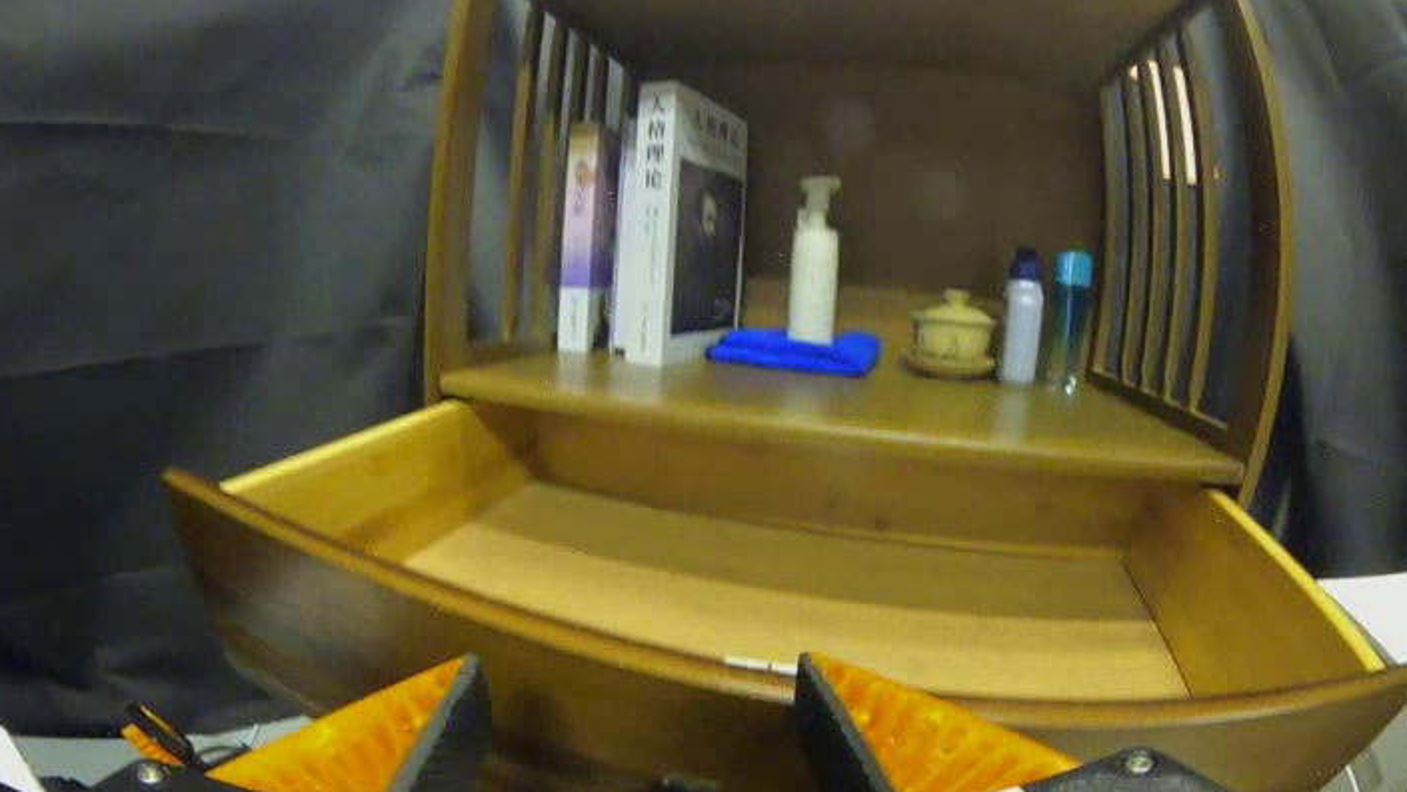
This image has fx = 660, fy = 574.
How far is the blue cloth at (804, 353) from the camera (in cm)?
57.1
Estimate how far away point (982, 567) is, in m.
0.388
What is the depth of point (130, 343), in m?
0.691
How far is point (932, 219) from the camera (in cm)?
61.5
